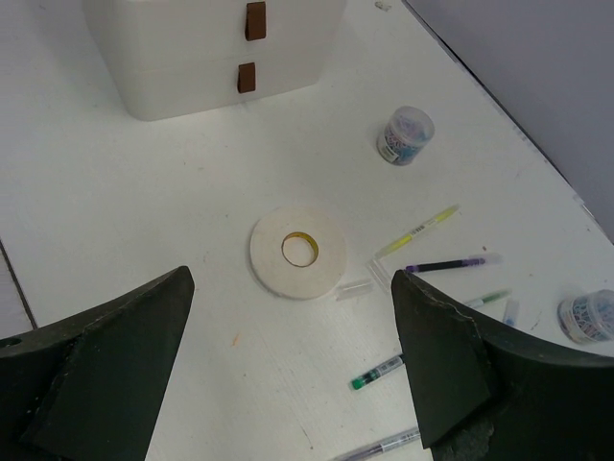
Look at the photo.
greater camera distance (the spot at <38, 271>, the spot at <371, 46>): the spot at <371, 46>
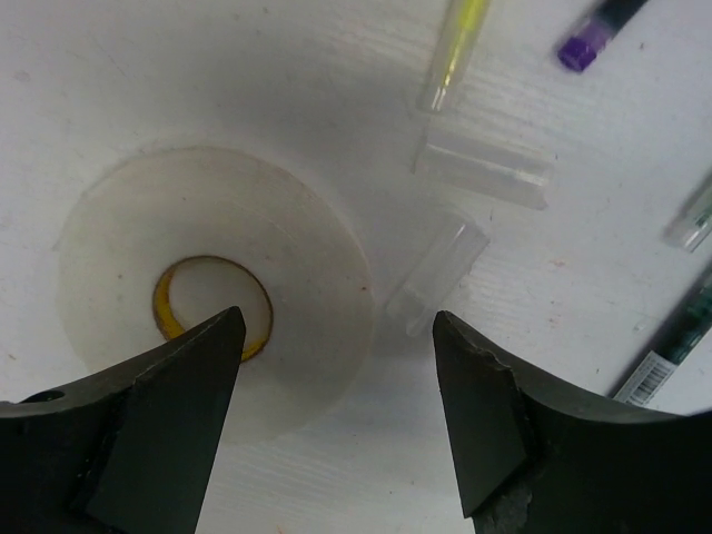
greater camera distance (the spot at <226, 484>, the spot at <644, 179>): the spot at <226, 484>
